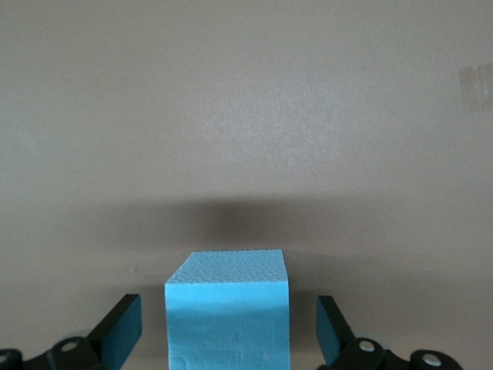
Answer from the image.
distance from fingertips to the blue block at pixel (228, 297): 4.1 cm.
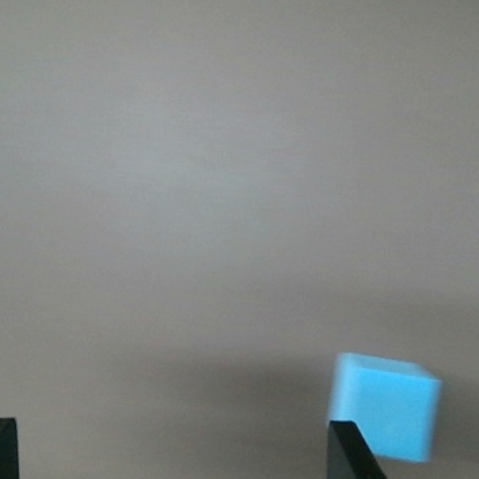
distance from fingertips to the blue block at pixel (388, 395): 26.8 cm.
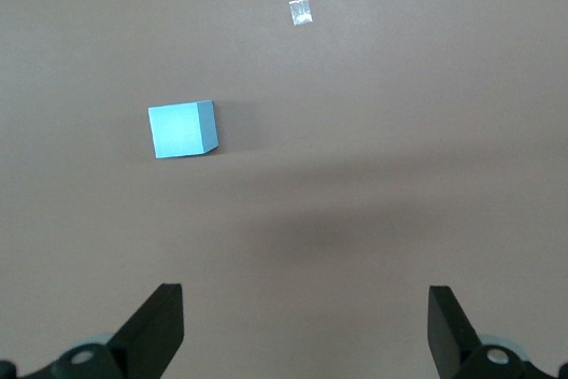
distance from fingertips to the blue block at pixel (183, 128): 36.6 cm.
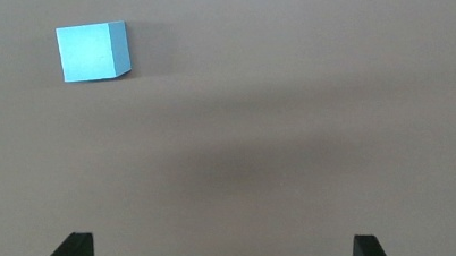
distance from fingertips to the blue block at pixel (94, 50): 36.5 cm.
